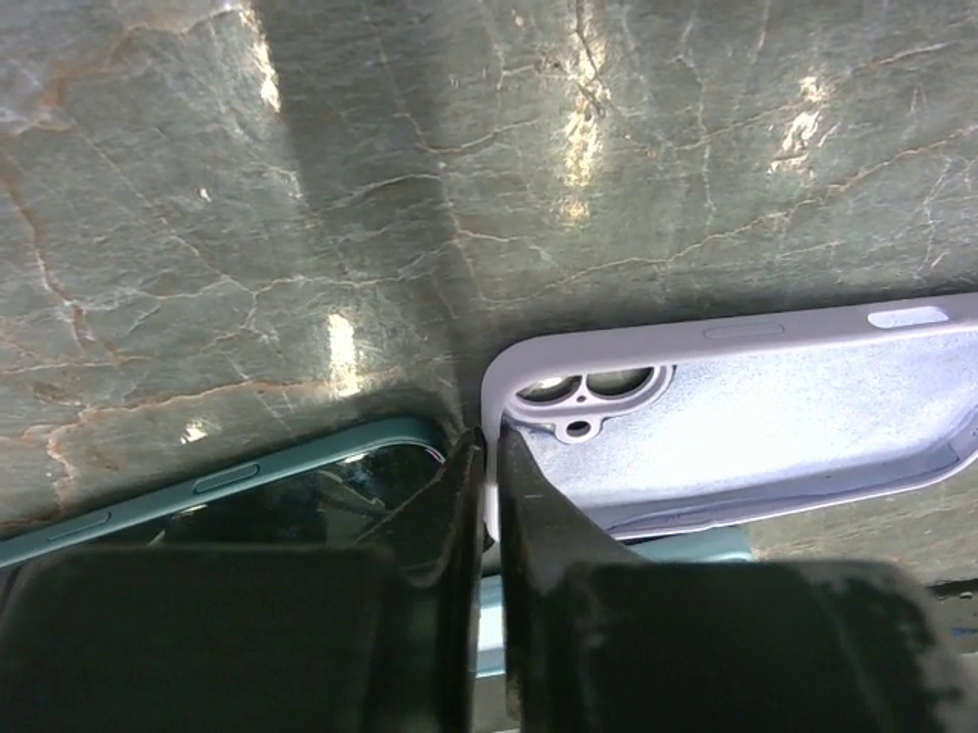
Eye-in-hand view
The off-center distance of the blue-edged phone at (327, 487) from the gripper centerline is 0.04 m to the left.
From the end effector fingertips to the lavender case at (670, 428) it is 0.05 m.
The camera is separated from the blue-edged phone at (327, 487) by 0.15 m.
